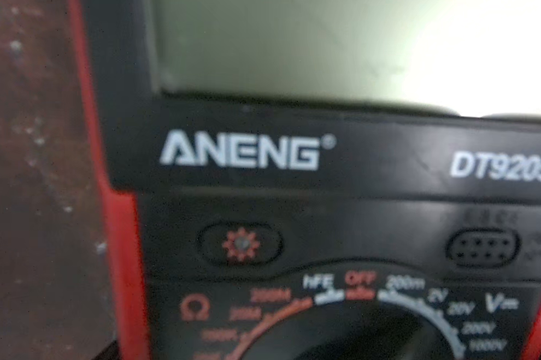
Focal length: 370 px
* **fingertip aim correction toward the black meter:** 7 millimetres right, 80 millimetres up.
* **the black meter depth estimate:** 52 millimetres.
